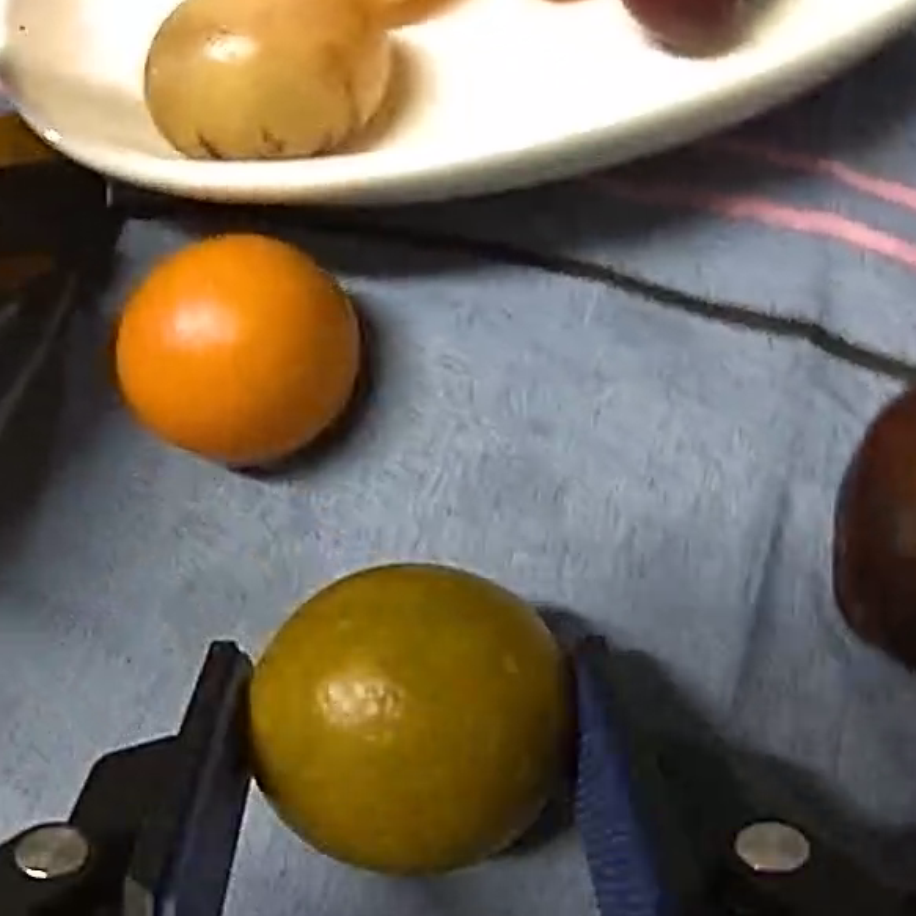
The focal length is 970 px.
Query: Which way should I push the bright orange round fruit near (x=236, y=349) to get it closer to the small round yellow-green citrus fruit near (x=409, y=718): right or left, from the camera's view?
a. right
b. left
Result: a
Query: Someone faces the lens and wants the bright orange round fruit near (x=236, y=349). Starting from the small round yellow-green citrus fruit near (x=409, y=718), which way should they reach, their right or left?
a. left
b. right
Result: b
